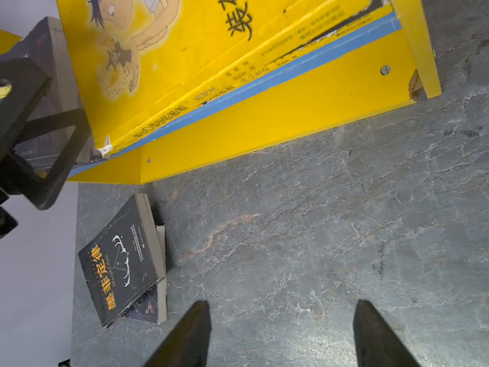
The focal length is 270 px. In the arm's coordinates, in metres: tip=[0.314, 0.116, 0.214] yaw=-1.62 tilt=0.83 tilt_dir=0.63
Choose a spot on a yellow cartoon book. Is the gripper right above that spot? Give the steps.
Yellow cartoon book: pixel (184, 7)
Spot straight below the gripper: (397, 244)
Gap right in the image: about -0.060 m
Gap up in the image: about 0.135 m
Image right, in the arm's axes = (cos(yaw), sin(yaw)) = (cos(-1.62), sin(-1.62)) = (-0.049, -0.999)
Image up, in the arm's axes = (-sin(yaw), cos(yaw)) = (0.999, -0.049)
Move = gap right * image right + gap up * image up = -0.060 * (-0.049, -0.999) + 0.135 * (0.999, -0.049) = (0.138, 0.053) m
Goal = tip + move = (0.314, 0.116) + (0.138, 0.053) = (0.452, 0.169) m
Length of the move = sqrt(0.138^2 + 0.053^2) = 0.148 m
Lined up (within 0.02 m)? 0.148 >= 0.02, so no
